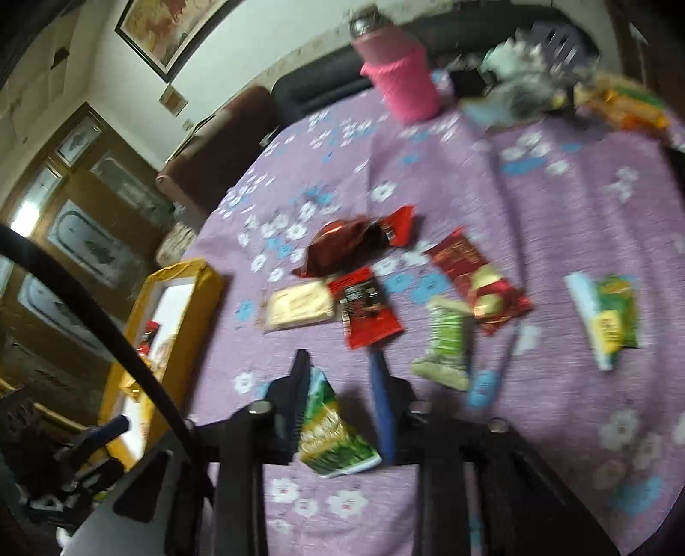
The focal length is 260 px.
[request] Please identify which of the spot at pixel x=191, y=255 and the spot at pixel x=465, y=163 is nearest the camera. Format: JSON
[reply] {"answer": "spot at pixel x=465, y=163"}
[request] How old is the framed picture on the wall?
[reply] The photo can't show how old the framed picture is.
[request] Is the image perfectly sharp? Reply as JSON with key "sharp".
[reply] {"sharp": false}
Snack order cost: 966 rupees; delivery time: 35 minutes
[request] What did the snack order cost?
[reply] 966 rupees
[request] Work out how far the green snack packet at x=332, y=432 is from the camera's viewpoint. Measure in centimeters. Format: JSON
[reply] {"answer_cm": 12.9}
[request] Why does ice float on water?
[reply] Ice floats because it is less dense than liquid water.
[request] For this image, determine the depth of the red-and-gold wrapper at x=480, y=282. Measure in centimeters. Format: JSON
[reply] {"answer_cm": 14.4}
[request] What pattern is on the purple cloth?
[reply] White and blue flowers
